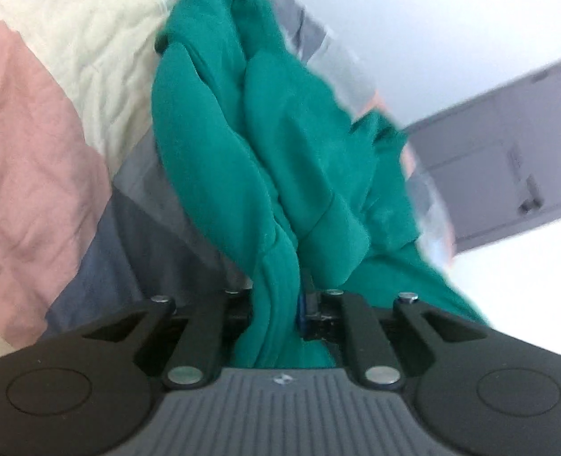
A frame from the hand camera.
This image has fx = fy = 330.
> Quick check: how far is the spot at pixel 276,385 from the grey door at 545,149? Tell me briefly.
Close to 6 feet.
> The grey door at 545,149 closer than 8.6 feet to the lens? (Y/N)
Y
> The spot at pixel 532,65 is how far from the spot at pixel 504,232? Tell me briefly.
My estimate is 4 feet.
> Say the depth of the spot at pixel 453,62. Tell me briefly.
About 5 feet.
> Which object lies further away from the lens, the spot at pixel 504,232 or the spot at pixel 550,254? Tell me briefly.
The spot at pixel 504,232 lies farther out.
